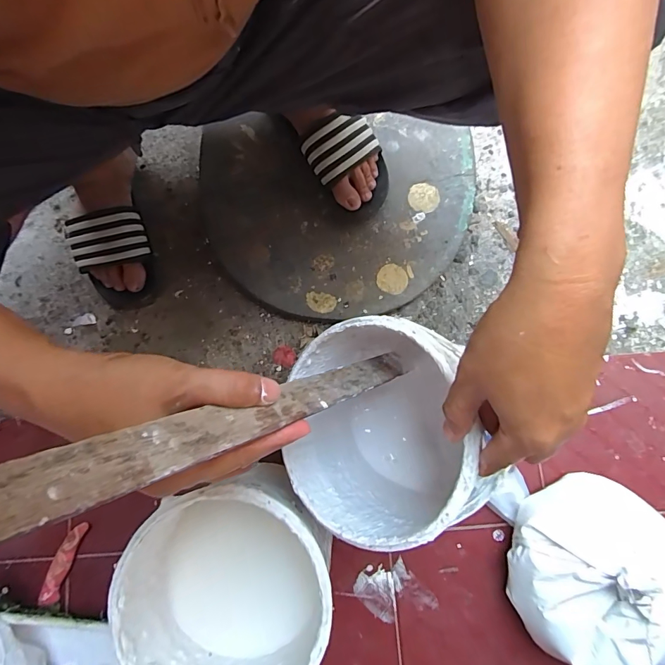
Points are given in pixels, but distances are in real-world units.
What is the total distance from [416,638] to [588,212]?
1.735ft

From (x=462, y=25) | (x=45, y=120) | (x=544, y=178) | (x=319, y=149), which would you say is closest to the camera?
(x=544, y=178)

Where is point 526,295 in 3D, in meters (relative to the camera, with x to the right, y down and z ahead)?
(0.092, -0.018, 0.191)

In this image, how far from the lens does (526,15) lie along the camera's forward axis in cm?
19.4

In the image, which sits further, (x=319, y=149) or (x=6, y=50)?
(x=319, y=149)

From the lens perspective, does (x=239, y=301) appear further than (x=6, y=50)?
Yes

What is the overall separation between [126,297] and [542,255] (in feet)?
1.87

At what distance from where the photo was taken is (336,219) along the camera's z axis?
1.934 feet

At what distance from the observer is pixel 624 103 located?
186 mm

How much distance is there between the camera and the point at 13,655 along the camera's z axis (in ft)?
1.41

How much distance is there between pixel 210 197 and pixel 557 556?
62.5 centimetres

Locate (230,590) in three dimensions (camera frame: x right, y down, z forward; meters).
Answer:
(-0.109, 0.274, 0.424)

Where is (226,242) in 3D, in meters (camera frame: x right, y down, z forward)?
(-0.152, -0.129, 0.575)

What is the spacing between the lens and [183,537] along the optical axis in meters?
0.43

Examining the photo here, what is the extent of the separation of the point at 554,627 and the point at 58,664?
21.96 inches

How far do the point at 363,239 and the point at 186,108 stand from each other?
0.29 meters

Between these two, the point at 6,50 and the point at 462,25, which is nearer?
the point at 6,50

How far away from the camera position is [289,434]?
0.25 metres

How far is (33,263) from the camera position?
61.2cm

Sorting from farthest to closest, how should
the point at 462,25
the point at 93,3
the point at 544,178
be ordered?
the point at 462,25 > the point at 93,3 > the point at 544,178

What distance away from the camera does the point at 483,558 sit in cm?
50.4

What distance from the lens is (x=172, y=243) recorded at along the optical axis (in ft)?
2.00

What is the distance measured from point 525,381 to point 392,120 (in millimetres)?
548
